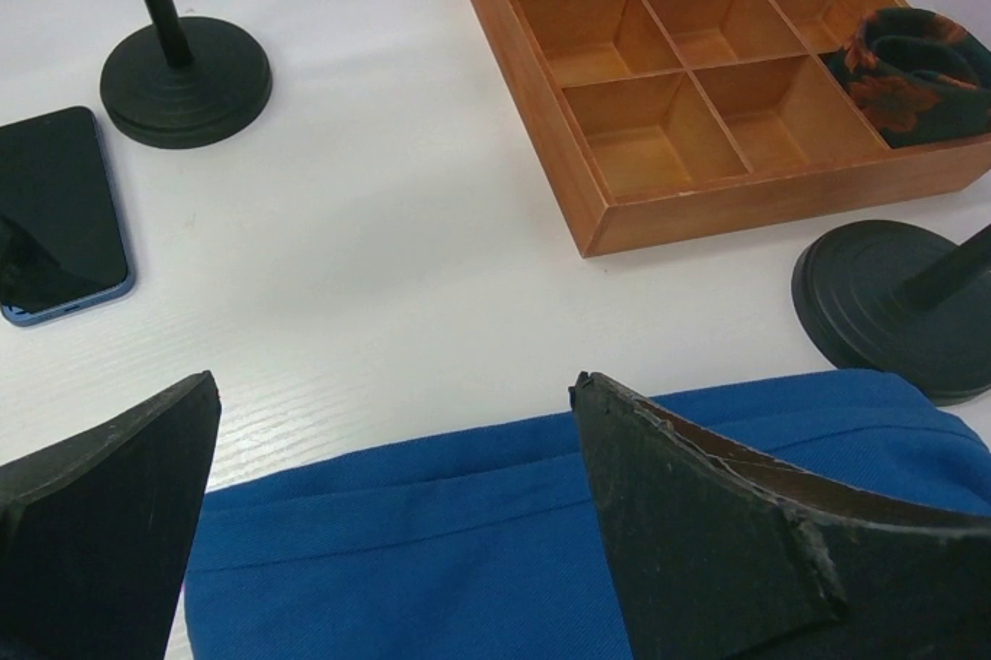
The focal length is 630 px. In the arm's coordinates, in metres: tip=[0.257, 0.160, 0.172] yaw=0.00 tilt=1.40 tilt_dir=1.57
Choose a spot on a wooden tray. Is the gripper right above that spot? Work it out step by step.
Wooden tray: pixel (701, 135)
Going straight down, the gripper lands at: (385, 505)
Offset right in the picture ≈ 0.186 m
Offset up in the picture ≈ 0.218 m
Picture right, in the arm's axes = (cos(yaw), sin(yaw)) = (cos(0.00), sin(0.00)) = (1.000, 0.000)
Picture up, in the arm's axes = (-sin(yaw), cos(yaw)) = (0.000, 1.000)
Move = offset right × picture right + offset up × picture up = 0.186 × (1.000, 0.000) + 0.218 × (0.000, 1.000) = (0.186, 0.218) m
Goal = tip + move = (0.257, 0.160) + (0.186, 0.218) = (0.443, 0.378) m
Length of the move = √(0.186² + 0.218²) = 0.287 m
Lined up (within 0.02 m)? 0.287 ≥ 0.02, so no
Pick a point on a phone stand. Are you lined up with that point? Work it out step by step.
Phone stand: pixel (186, 84)
Going straight down, the gripper lands at: (385, 505)
Offset right in the picture ≈ -0.132 m
Offset up in the picture ≈ 0.266 m
Picture right, in the arm's axes = (cos(yaw), sin(yaw)) = (cos(0.00), sin(0.00)) = (1.000, 0.000)
Picture up, in the arm's axes = (-sin(yaw), cos(yaw)) = (0.000, 1.000)
Move = offset right × picture right + offset up × picture up = -0.132 × (1.000, 0.000) + 0.266 × (0.000, 1.000) = (-0.132, 0.266) m
Goal = tip + move = (0.257, 0.160) + (-0.132, 0.266) = (0.125, 0.426) m
Length of the move = √((-0.132)² + 0.266²) = 0.297 m
Lined up (within 0.02 m)? 0.297 ≥ 0.02, so no
